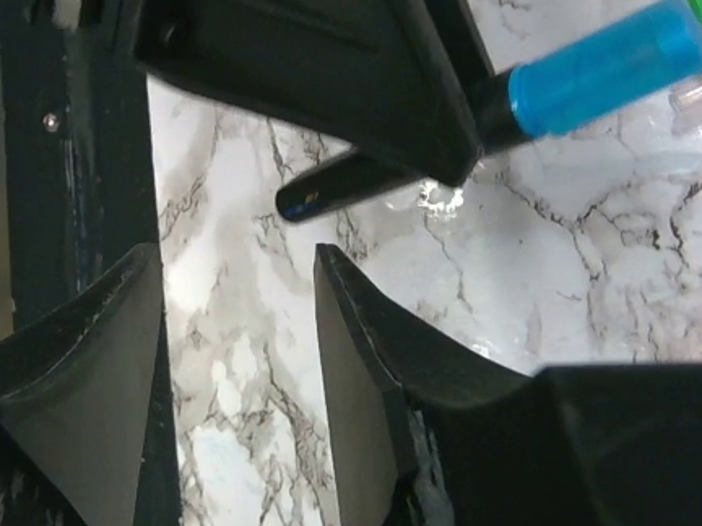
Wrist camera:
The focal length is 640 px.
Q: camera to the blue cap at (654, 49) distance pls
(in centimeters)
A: Roughly 11.5 centimeters.
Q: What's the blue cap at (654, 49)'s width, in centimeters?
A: Roughly 1.5 centimeters.
